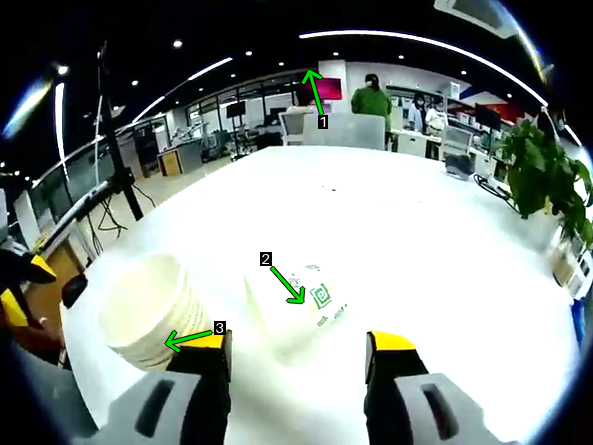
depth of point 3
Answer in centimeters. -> Approx. 7.4 centimetres.
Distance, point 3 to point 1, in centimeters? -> Approx. 576.8 centimetres.
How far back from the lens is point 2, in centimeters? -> Approx. 13.9 centimetres.
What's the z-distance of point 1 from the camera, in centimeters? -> Approx. 371.5 centimetres.
